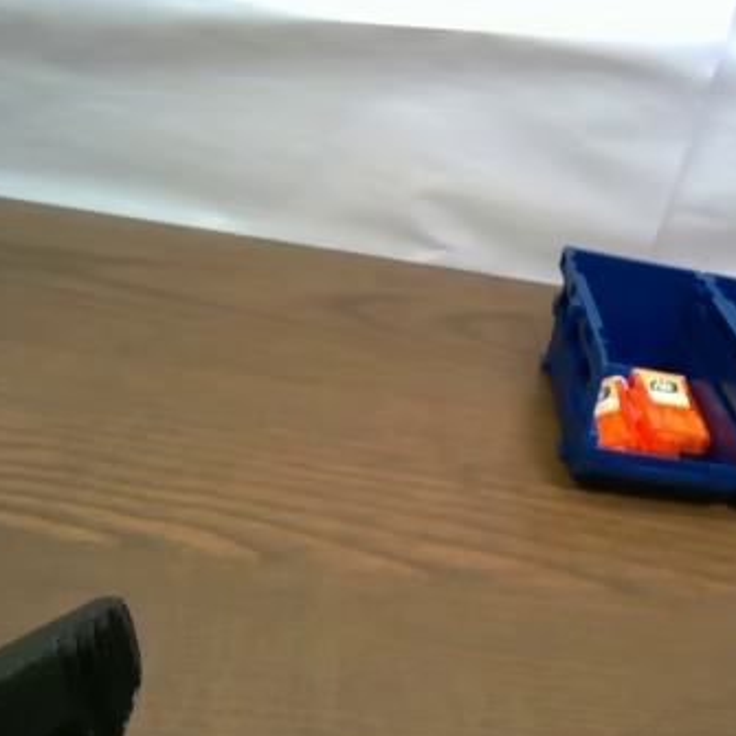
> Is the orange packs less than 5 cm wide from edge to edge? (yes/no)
yes
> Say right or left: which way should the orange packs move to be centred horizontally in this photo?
left
